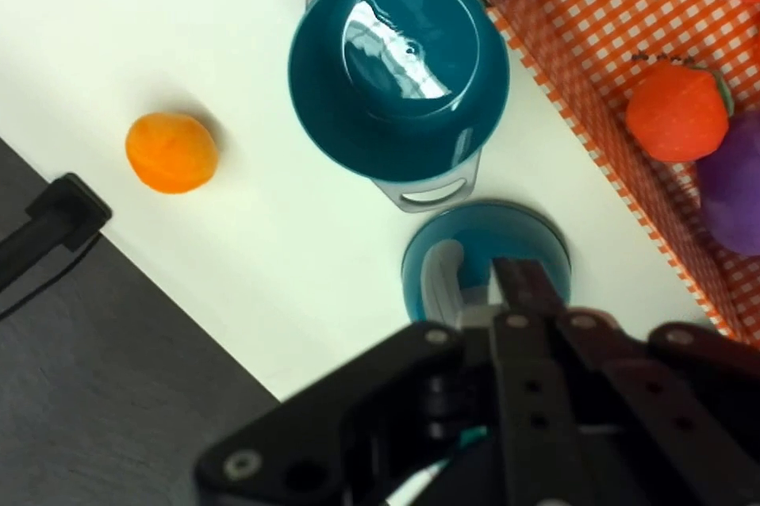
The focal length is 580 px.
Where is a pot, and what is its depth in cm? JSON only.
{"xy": [328, 121], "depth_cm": 33.6}
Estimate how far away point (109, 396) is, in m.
0.920
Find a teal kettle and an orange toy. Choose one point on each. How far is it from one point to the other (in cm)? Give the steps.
Teal kettle: at (487, 231), depth ≈ 38.4 cm
Orange toy: at (171, 153), depth ≈ 37.2 cm
Gap in the image plane ≈ 20.9 cm
Depth gap = 38.4 - 37.2 = 1.2 cm
Total distance = sqrt(gap in the image plane^2 + depth gap^2) = sqrt(20.9^2 + 1.2^2) = 20.9 cm
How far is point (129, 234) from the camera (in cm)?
45.3
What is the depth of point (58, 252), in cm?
96.8
